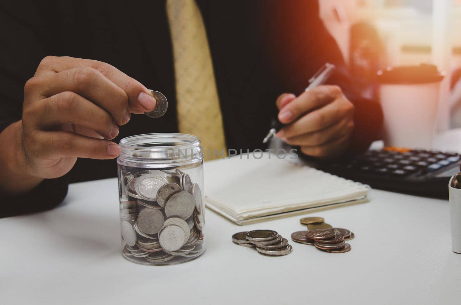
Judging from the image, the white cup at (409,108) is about 9 cm long.
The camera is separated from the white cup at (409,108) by 61 cm.
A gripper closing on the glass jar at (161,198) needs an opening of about 6 cm.
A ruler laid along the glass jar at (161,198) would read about 9 cm.
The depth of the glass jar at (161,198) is 39 cm.
